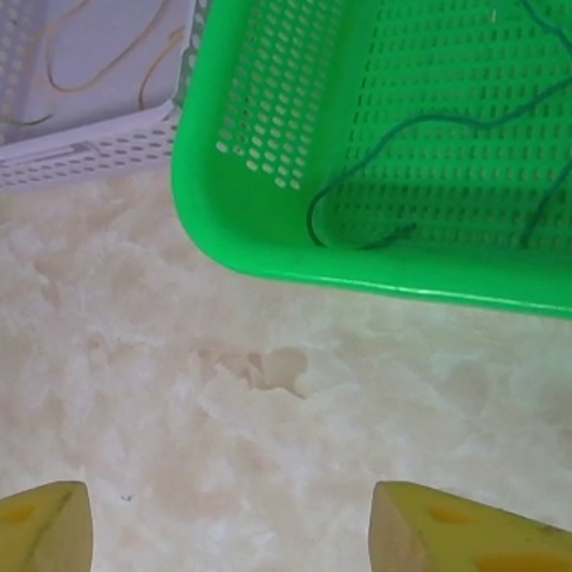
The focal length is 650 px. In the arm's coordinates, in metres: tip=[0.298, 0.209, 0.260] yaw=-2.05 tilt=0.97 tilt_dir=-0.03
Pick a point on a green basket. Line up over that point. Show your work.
Green basket: at (339, 37)
Where the gripper would land: (531, 524)
Offset right in the image ~ -0.057 m
Offset up in the image ~ 0.279 m
Image right, in the arm's axes = (cos(yaw), sin(yaw)) = (cos(-2.05), sin(-2.05)) = (-0.461, -0.887)
Image up, in the arm's axes = (-sin(yaw), cos(yaw)) = (0.887, -0.461)
Move = offset right * image right + offset up * image up = -0.057 * (-0.461, -0.887) + 0.279 * (0.887, -0.461) = (0.274, -0.078) m
Goal = tip + move = (0.298, 0.209) + (0.274, -0.078) = (0.572, 0.131) m
Length of the move = sqrt(0.274**2 + (-0.078)**2) = 0.285 m
Lined up already (within 0.02 m)? 0.285 >= 0.02, so no
